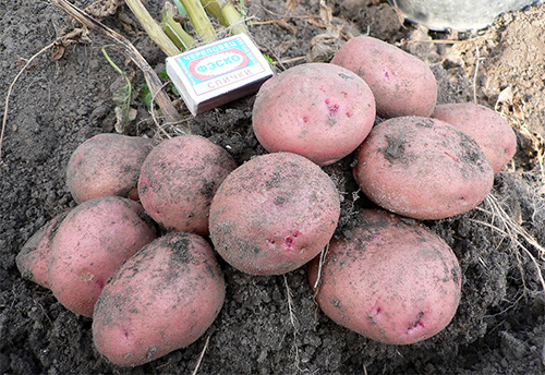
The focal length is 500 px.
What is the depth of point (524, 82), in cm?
39.3
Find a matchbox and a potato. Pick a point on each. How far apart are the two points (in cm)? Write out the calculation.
Matchbox: at (218, 72), depth ~ 28.8 cm
Potato: at (388, 280), depth ~ 22.7 cm
Gap across the image ~ 13.7 cm
Depth gap = 28.8 - 22.7 = 6.1 cm
Straight-line distance = sqrt(gap across the image**2 + depth gap**2) = sqrt(13.7**2 + 6.1**2) = 15.0 cm
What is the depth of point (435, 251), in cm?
23.6
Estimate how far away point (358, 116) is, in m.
0.24
